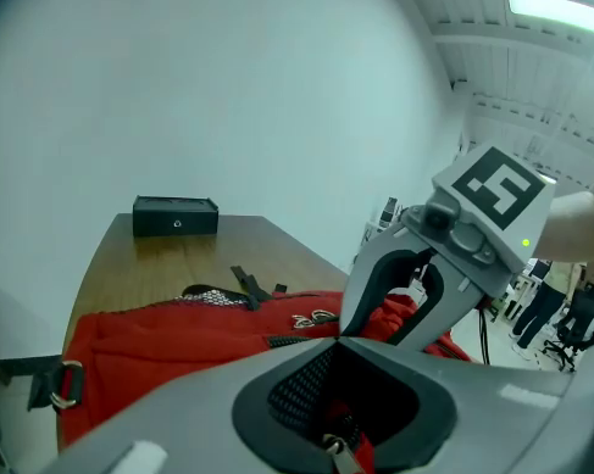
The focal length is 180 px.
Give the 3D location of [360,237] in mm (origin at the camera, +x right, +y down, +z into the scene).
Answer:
(535, -4, 1494)

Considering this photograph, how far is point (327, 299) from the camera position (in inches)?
9.92

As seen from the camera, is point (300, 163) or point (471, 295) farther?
point (300, 163)

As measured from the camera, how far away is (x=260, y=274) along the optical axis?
0.42m

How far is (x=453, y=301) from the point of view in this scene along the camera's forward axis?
0.09 meters

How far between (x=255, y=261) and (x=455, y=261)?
43.2 cm

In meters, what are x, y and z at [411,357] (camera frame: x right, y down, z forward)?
(0.051, 0.055, 0.063)

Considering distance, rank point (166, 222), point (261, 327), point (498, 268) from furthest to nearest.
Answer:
1. point (166, 222)
2. point (261, 327)
3. point (498, 268)

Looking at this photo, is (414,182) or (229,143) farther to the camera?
(414,182)

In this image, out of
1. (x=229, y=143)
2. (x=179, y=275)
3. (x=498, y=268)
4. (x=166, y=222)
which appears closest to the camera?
(x=498, y=268)

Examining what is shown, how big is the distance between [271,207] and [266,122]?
0.38 m

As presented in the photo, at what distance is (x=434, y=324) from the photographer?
90 millimetres

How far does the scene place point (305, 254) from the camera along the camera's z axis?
0.58m

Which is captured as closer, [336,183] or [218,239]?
[218,239]

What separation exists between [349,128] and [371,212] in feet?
2.40

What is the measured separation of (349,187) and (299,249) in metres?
0.73

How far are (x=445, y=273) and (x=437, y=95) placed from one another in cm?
242.0

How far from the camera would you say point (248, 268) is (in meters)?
0.43

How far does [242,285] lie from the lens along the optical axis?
14.45 inches

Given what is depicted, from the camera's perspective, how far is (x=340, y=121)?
0.89 meters

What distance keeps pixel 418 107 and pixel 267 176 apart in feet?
5.09

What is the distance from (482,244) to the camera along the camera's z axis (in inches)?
3.61

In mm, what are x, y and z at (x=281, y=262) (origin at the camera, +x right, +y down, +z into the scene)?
(-44, 69, 497)
